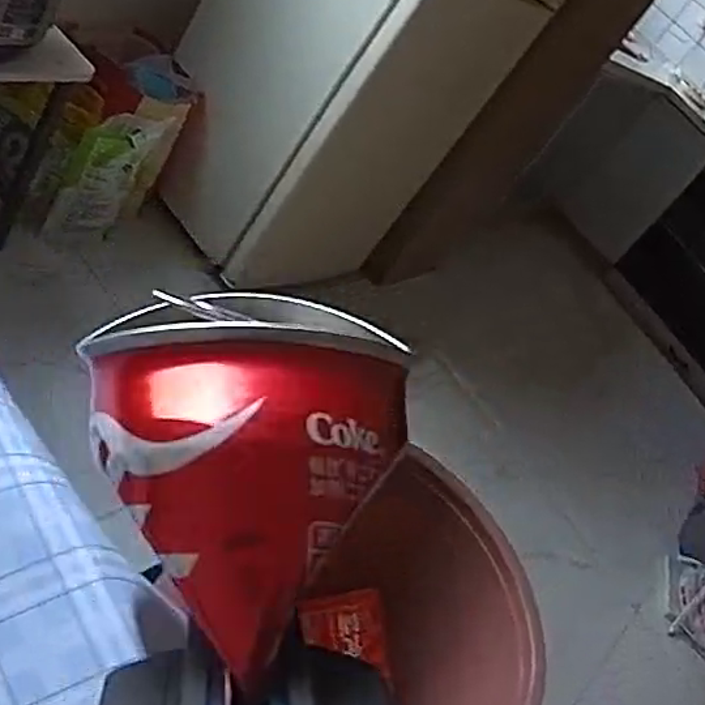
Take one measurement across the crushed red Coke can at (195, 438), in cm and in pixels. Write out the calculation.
Physical size: about 3.9 cm
Opposite edges: (90, 374), (341, 527)
Size in the image = sqrt((341 - 90)^2 + (527 - 374)^2) = 294 px
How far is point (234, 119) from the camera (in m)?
1.621
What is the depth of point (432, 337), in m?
2.092
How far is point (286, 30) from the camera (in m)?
1.472
